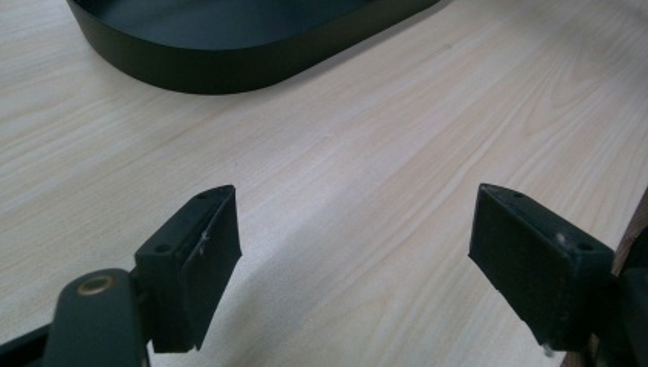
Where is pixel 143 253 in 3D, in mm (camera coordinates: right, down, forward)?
(-35, 14, 65)

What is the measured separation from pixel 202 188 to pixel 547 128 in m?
0.208

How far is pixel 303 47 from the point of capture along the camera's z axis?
18.2cm

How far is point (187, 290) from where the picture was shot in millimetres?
68

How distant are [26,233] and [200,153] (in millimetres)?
73

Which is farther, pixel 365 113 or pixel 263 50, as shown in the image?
pixel 365 113

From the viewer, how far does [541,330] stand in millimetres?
72

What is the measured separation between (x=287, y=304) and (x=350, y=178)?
0.219 ft

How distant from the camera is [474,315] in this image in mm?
141

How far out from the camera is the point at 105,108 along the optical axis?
161 mm

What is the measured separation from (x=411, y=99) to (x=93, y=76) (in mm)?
174

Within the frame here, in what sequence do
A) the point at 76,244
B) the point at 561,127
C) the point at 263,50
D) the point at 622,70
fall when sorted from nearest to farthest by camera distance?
1. the point at 76,244
2. the point at 263,50
3. the point at 561,127
4. the point at 622,70

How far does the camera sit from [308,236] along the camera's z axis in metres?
0.147

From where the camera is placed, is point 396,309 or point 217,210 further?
point 396,309

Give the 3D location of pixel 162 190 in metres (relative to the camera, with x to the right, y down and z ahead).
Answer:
(-0.071, 0.003, 0.146)

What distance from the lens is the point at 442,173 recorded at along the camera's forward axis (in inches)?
6.98

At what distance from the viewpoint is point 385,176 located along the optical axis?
6.70 inches

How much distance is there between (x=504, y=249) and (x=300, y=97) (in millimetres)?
135

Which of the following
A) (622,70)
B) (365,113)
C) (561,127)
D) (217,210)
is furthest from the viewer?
(622,70)

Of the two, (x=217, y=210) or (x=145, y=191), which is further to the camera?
(x=145, y=191)

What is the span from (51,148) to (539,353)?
0.227 m

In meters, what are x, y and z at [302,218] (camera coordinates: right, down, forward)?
(-0.010, 0.016, 0.151)

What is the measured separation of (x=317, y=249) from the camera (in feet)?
0.476
